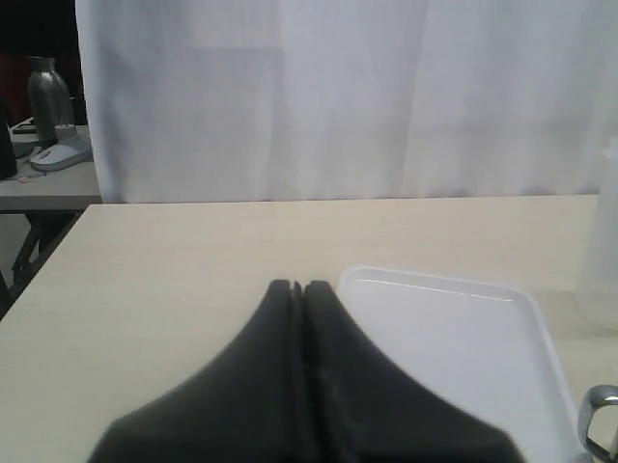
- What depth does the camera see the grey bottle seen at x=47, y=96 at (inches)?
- Looks like 46.6 inches.
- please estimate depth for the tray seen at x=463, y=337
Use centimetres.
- Estimated at 44.3 centimetres.
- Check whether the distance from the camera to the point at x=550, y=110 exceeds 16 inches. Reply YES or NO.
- YES
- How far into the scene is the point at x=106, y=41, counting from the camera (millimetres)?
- 591 millimetres or so.
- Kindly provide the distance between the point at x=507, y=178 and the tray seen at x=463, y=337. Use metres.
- Estimated: 0.362 metres.
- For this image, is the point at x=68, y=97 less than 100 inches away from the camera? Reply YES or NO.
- YES
